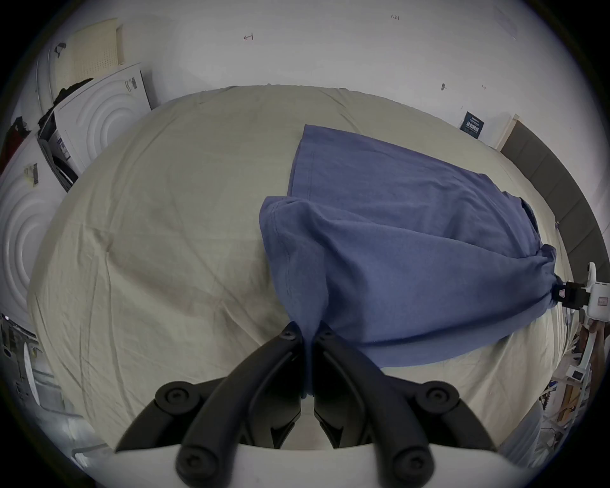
1. How far off is point (413,374) from whoever took this picture? Report lengths in metres. Format: JSON
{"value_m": 0.116}
2. Say the depth of point (363,114). Report lengths in metres. Format: JSON
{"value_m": 0.357}
3. What's the depth of point (387,105) in this frame? Report lengths in metres. Format: JSON
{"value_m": 0.480}
4. Where along the depth axis is point (373,150), counting from the camera? Report lengths in metres. Format: JSON
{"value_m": 0.249}
5. Guess how far point (234,167) is from the lens. Report lengths in metres. Format: JSON
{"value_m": 0.205}
6. Find the depth of point (201,313). Report lengths in metres. Format: JSON
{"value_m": 0.119}
7. How far is point (272,193) from me, looking through this camera? Report lengths in metres. Format: JSON
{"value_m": 0.183}
